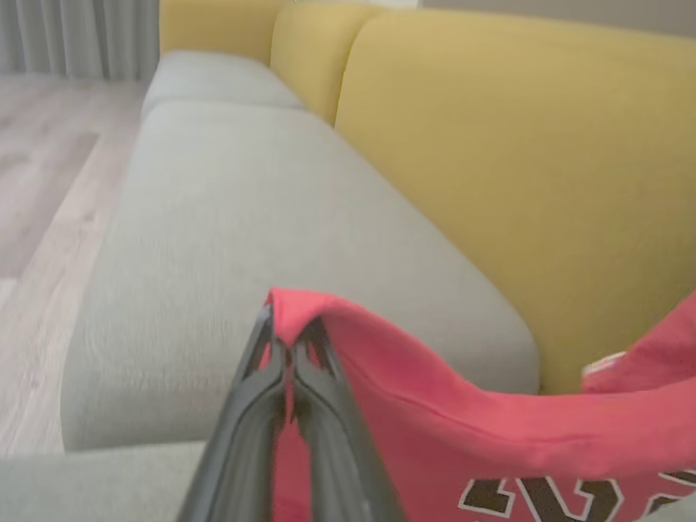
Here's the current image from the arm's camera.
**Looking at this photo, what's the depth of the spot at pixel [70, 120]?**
Its depth is about 194.9 centimeters.

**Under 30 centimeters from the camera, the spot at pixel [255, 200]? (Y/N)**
N

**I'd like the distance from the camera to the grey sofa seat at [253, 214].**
I'd estimate 59.0 centimeters.

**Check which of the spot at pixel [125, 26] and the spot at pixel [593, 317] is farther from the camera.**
The spot at pixel [125, 26], by depth.

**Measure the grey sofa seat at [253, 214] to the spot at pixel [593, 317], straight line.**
Straight line: 46.3 centimeters.

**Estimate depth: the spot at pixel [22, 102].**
About 205.6 centimeters from the camera.

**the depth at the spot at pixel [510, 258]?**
That's 65.6 centimeters.

